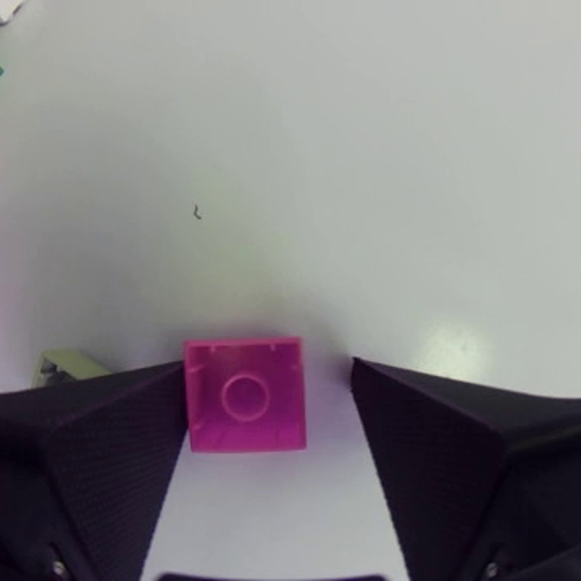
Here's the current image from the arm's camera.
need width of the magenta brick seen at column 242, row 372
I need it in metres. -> Around 0.031 m
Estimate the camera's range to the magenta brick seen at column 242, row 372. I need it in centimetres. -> Around 9.6 cm
